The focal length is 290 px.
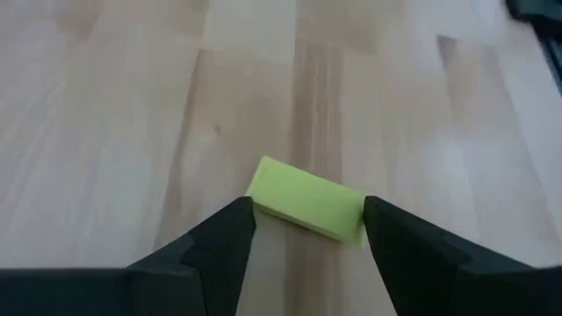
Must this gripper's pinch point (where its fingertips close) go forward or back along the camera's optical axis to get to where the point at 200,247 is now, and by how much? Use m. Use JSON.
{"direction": "back", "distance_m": 0.042}

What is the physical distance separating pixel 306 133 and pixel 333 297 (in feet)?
0.212

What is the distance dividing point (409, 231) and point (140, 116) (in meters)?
0.102

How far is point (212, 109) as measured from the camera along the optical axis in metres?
0.117

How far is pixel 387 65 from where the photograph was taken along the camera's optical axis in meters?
0.149

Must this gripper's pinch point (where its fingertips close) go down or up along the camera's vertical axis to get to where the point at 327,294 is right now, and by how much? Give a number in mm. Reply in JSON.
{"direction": "down", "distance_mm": 29}

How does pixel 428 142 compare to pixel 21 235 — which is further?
pixel 428 142

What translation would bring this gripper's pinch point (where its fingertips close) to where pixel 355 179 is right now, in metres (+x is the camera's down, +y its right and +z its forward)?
(-0.011, 0.020, 0.011)

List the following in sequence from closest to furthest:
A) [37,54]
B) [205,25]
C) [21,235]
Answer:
[21,235]
[37,54]
[205,25]

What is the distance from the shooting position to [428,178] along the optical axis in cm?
12.9

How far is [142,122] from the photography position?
4.28 inches

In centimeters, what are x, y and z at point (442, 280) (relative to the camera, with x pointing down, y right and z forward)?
(2.7, 3.5, 6.2)

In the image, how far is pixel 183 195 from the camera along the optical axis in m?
0.102

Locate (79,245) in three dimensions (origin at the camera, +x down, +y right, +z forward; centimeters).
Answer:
(2.7, -6.5, 9.0)

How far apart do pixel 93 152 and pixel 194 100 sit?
0.041 meters

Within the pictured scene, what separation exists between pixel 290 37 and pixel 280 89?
3.3 centimetres

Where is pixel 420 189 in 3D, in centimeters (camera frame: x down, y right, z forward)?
(1.3, 6.1, 12.6)

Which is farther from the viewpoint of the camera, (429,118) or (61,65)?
(429,118)

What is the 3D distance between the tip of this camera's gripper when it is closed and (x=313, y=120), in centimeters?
4.1

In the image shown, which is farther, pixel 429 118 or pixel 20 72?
pixel 429 118

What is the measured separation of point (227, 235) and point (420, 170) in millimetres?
95

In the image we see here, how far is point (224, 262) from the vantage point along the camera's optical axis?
7.4 centimetres

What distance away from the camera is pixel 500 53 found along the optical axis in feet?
0.574

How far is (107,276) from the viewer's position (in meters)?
0.035

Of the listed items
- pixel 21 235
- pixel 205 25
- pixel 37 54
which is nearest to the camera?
pixel 21 235

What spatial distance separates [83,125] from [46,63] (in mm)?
31

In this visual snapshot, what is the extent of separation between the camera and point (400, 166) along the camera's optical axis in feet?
0.419
